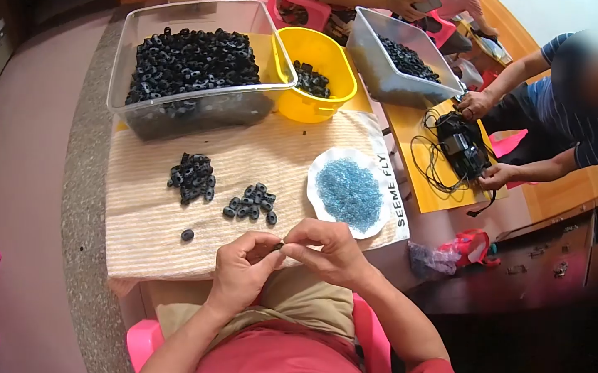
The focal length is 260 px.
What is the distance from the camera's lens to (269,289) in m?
0.500

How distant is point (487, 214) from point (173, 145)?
187.1cm

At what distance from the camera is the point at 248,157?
46.5 cm

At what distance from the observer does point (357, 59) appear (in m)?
0.656

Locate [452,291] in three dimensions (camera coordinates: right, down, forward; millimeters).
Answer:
(771, 515, 1037)

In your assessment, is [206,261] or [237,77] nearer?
[206,261]

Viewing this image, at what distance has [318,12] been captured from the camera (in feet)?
2.683

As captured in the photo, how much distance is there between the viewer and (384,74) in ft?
1.853

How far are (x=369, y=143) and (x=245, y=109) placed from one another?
0.297 metres

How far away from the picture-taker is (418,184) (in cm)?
59.2

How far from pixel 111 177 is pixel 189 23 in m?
1.326

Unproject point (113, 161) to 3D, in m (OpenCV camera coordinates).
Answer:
(-0.342, -0.051, 0.380)

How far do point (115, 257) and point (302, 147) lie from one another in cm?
40.8

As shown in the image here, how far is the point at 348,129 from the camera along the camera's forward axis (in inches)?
22.60

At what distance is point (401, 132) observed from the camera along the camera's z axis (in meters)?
0.654

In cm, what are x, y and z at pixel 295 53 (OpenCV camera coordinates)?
(-0.9, -34.0, 59.3)

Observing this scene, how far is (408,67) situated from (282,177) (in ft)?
1.584

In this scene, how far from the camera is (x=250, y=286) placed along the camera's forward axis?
307mm

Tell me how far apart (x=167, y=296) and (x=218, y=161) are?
26.4cm
